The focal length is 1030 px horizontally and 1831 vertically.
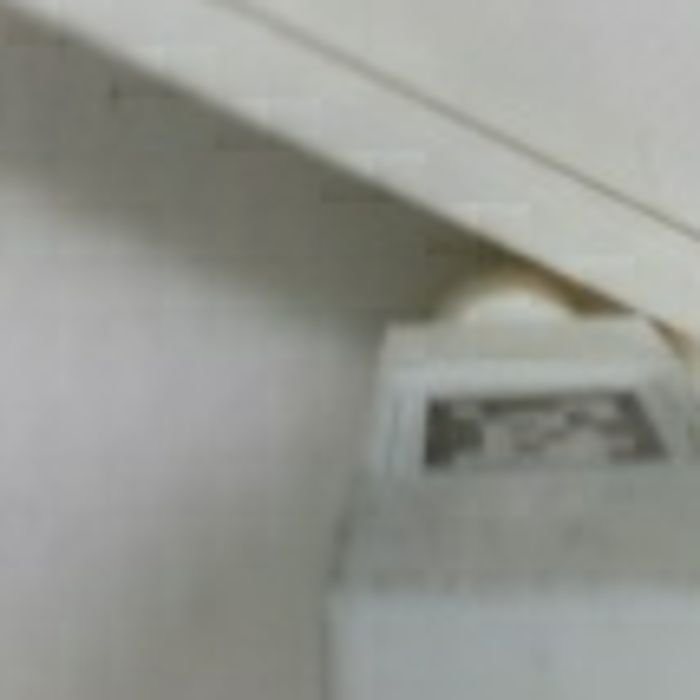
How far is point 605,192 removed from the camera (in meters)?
0.118

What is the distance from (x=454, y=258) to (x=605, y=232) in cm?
3.1

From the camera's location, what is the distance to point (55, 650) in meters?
0.156

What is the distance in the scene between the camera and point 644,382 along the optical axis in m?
0.088

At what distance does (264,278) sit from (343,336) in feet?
0.039

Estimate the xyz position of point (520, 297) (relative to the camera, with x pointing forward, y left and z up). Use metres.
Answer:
(0.124, -0.021, 0.004)

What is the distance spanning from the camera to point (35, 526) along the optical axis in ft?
0.510

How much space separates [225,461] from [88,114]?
0.109 ft

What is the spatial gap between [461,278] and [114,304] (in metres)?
0.049

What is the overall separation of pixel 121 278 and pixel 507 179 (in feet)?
0.197

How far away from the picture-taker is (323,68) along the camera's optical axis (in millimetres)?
121

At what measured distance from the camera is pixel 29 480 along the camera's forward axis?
0.155m

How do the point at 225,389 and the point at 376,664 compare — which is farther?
the point at 225,389

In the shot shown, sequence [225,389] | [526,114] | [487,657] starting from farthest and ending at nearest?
[225,389], [526,114], [487,657]

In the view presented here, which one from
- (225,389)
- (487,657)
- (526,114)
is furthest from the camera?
(225,389)

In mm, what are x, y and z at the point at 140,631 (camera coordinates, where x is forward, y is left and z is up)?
(155, 30, -23)

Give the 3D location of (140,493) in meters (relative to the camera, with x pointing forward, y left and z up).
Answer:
(0.153, 0.030, -0.012)

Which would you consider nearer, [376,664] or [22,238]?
[376,664]

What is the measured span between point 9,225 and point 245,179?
33mm

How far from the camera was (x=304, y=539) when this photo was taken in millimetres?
151

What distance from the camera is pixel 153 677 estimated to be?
0.508 feet

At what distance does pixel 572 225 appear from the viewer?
0.119 m

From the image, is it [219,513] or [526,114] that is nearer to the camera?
[526,114]
